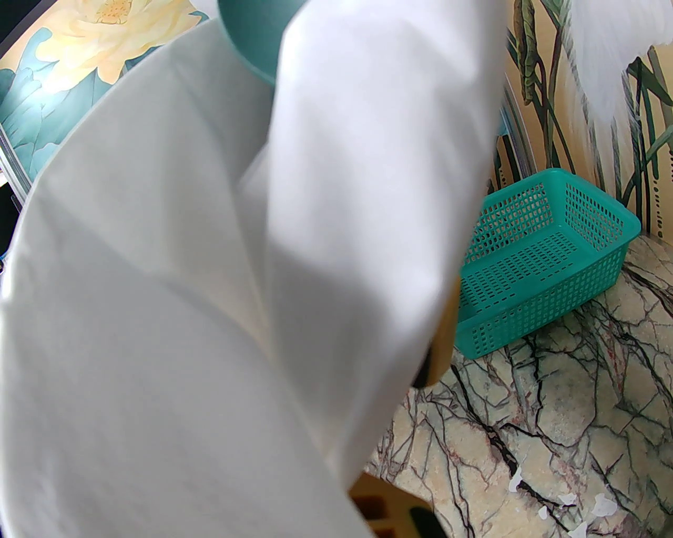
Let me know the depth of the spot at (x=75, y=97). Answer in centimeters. 52.2 cm.
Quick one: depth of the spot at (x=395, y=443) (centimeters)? 39.8 cm.
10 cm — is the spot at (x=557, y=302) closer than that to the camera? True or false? False.
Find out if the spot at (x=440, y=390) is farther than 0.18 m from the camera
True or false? True.
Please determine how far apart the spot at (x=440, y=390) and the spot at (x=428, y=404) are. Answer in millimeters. 25 mm.
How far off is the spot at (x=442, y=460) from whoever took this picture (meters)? 0.341 m.
